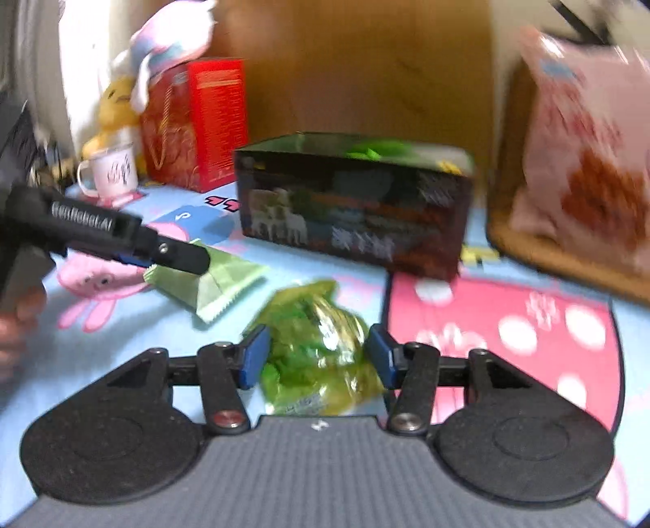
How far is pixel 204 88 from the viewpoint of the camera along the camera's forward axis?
0.35 metres

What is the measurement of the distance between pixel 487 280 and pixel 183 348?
8.76 inches

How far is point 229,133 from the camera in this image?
1.365 feet

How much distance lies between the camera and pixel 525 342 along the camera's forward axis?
153 mm

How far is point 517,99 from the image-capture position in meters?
0.27

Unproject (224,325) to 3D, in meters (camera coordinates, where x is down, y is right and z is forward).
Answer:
(0.041, -0.059, 0.184)

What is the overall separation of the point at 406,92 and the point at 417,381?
1.229ft

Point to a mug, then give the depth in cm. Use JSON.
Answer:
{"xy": [111, 173], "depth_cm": 41.6}

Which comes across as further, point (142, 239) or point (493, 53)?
point (493, 53)

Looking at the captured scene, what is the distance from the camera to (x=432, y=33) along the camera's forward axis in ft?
0.89

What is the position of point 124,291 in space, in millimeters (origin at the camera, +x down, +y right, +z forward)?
(25, -161, 216)

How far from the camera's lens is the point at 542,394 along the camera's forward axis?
54 mm

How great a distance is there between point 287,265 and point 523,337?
0.18 meters

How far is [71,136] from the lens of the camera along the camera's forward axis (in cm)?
57.4

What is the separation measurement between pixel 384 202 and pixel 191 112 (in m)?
0.32

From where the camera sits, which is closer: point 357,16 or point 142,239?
point 142,239

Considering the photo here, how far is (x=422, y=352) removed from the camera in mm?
90

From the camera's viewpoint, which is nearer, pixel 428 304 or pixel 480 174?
pixel 428 304
